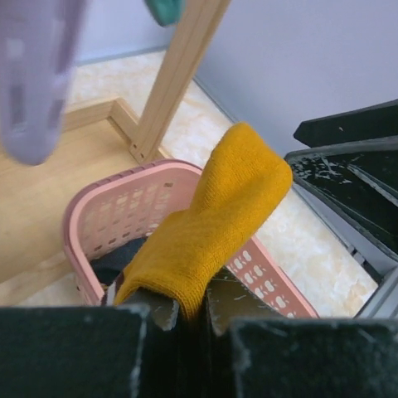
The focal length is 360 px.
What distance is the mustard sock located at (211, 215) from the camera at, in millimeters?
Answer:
118 mm
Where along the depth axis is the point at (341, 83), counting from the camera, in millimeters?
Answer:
669 mm
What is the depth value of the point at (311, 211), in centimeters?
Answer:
73.9 cm
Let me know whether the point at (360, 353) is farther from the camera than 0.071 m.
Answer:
no
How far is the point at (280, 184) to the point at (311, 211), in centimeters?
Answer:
63.8 cm
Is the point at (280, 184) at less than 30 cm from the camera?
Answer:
yes
